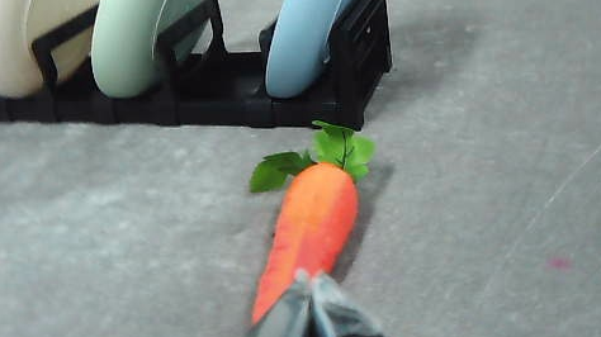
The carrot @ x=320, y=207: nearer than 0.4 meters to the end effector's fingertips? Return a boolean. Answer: true
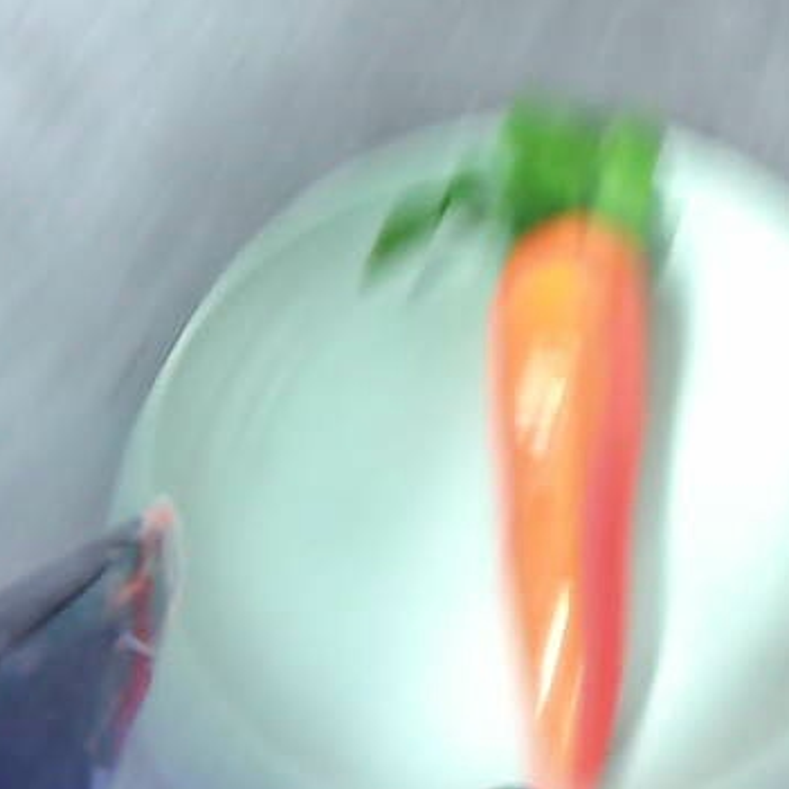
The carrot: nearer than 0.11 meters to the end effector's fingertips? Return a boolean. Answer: false
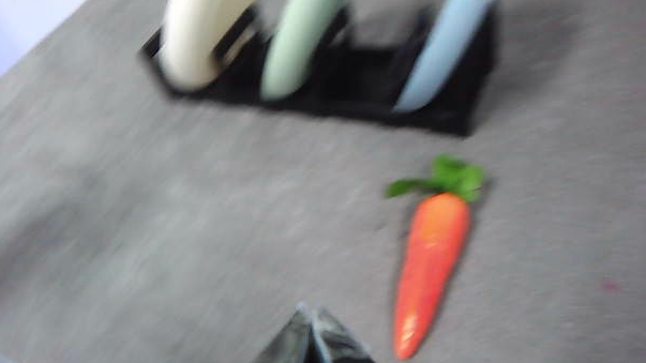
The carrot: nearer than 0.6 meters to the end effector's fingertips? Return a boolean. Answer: true
